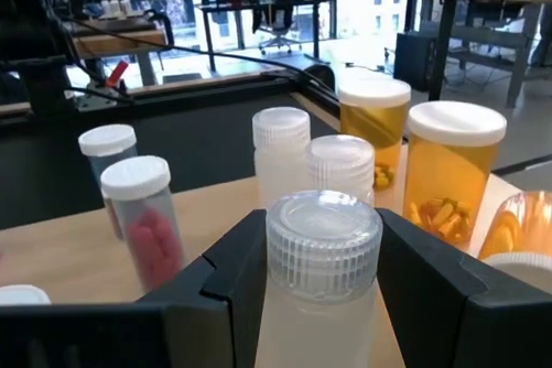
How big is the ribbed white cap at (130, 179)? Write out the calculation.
Physical size ≈ 2.6 cm
Endpoints: (102, 186), (168, 171)
Size in the image = √((168 − 102)² + (186 − 171)²) = 68 px
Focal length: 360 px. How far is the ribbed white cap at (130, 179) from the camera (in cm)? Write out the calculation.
Depth = focal length × physical size / size in the image = 360 × 2.6 / 68 = 13.8 cm
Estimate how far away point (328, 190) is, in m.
0.153
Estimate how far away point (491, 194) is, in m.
0.229
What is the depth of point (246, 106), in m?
0.536
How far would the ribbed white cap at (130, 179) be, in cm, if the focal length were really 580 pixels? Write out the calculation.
Depth = focal length × physical size / size in the image = 580 × 2.6 / 68 = 22.2 cm
